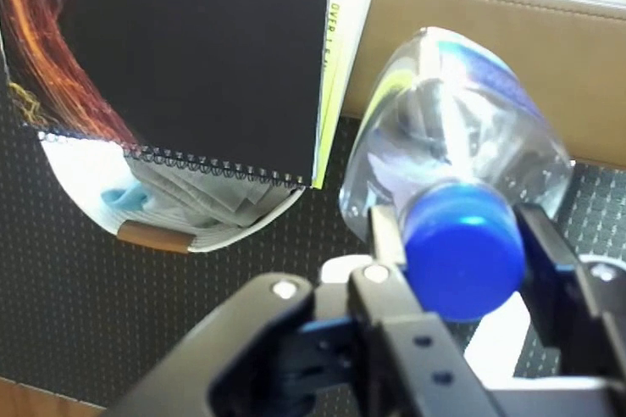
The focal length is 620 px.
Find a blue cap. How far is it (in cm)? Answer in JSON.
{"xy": [462, 237], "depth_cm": 15.6}
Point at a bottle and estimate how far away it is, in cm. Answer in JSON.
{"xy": [458, 152], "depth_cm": 20.0}
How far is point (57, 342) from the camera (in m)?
1.54
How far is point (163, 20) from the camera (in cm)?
37.3
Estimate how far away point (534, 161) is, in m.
0.20
